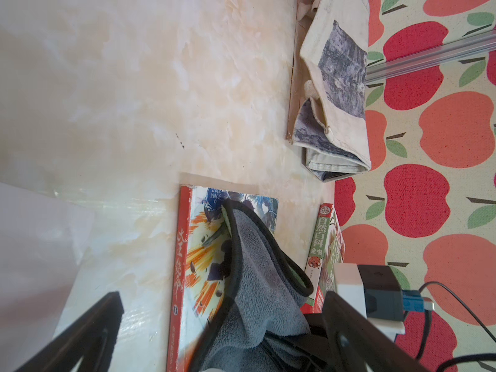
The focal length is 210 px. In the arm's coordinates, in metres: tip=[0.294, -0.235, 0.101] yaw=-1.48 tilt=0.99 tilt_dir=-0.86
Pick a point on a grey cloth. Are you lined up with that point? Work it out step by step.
Grey cloth: pixel (268, 290)
Spot straight below the gripper: (128, 260)
Error right in the image ≈ 0.107 m
Error up in the image ≈ -0.041 m
Image right, in the arm's axes = (cos(yaw), sin(yaw)) = (cos(-1.48), sin(-1.48)) = (0.091, -0.996)
Image up, in the arm's axes = (-sin(yaw), cos(yaw)) = (0.996, 0.091)
Move = error right × image right + error up × image up = 0.107 × (0.091, -0.996) + (-0.041) × (0.996, 0.091) = (-0.031, -0.110) m
New position = tip + move = (0.294, -0.235) + (-0.031, -0.110) = (0.263, -0.345) m
Length of the move = √((-0.031)² + (-0.110)²) = 0.114 m
Lined up (within 0.02 m)? 0.114 ≥ 0.02, so no
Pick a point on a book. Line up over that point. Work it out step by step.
Book: pixel (204, 243)
Spot straight below the gripper: (128, 260)
Error right in the image ≈ 0.065 m
Error up in the image ≈ 0.001 m
Image right, in the arm's axes = (cos(yaw), sin(yaw)) = (cos(-1.48), sin(-1.48)) = (0.091, -0.996)
Image up, in the arm's axes = (-sin(yaw), cos(yaw)) = (0.996, 0.091)
Move = error right × image right + error up × image up = 0.065 × (0.091, -0.996) + 0.001 × (0.996, 0.091) = (0.007, -0.065) m
New position = tip + move = (0.294, -0.235) + (0.007, -0.065) = (0.301, -0.300) m
Length of the move = √(0.007² + (-0.065)²) = 0.065 m
Lined up to begin with (within 0.02 m)? 0.065 ≥ 0.02, so no
